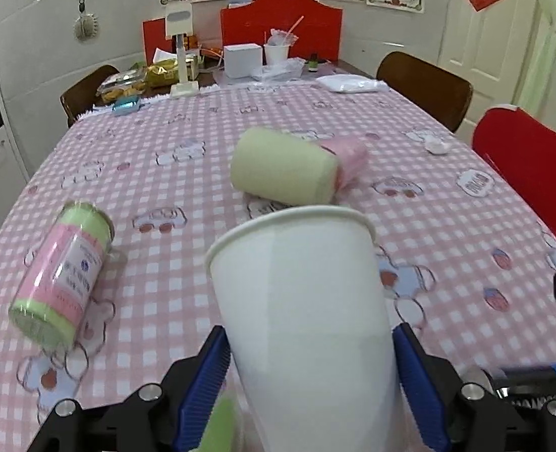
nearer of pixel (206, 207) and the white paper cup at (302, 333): white paper cup at (302, 333)
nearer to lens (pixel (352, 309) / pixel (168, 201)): pixel (352, 309)
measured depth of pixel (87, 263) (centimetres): 23.5
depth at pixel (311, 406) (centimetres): 8.2
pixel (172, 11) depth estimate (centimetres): 57.2
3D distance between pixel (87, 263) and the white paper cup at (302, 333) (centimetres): 22.9
